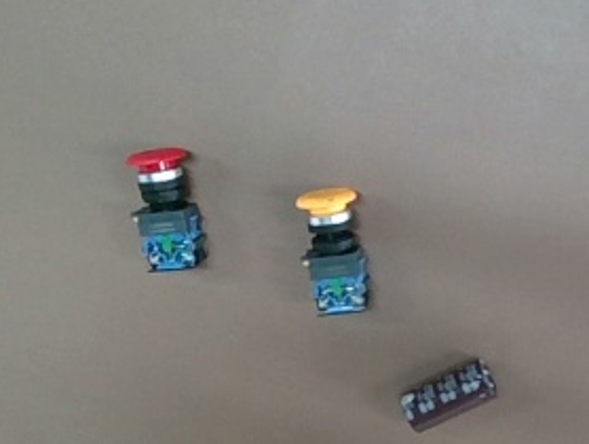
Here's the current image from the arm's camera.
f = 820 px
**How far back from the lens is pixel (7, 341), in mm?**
627 millimetres

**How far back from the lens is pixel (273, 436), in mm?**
595 millimetres

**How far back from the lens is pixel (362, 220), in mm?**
554 millimetres

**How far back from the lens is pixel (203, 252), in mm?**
581 millimetres

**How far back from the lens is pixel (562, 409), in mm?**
545 millimetres

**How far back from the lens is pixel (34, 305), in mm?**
617 millimetres

